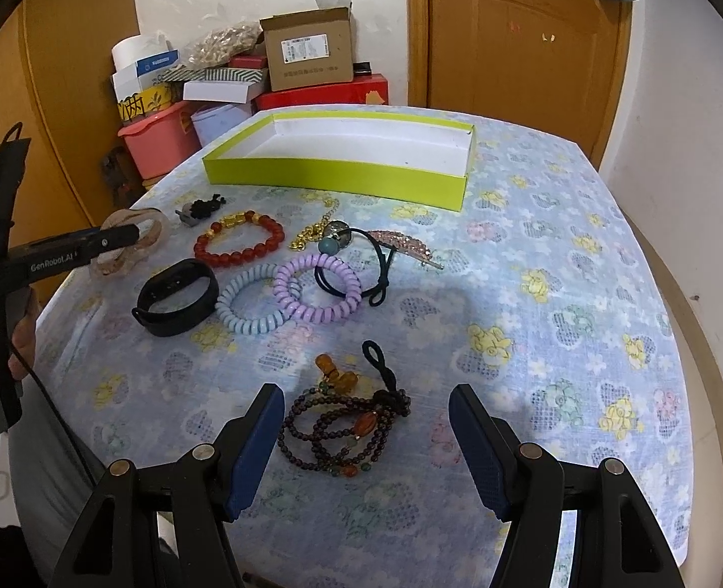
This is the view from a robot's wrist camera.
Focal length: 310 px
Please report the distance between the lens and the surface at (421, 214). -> 24.1 cm
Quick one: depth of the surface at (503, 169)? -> 29.8 cm
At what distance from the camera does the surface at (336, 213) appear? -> 24.6 cm
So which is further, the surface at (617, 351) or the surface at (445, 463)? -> the surface at (617, 351)
